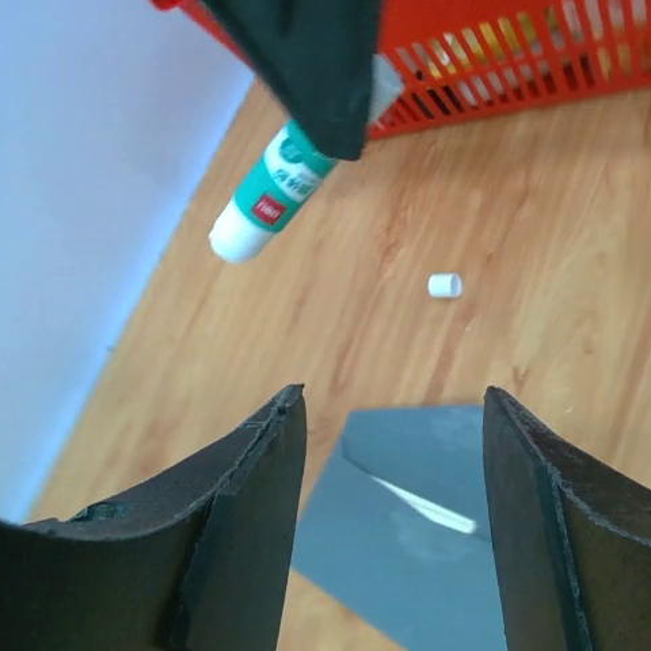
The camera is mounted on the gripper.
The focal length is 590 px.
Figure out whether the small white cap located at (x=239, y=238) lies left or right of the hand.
left

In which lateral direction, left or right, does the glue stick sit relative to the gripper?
left

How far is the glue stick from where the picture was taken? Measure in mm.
173 millimeters

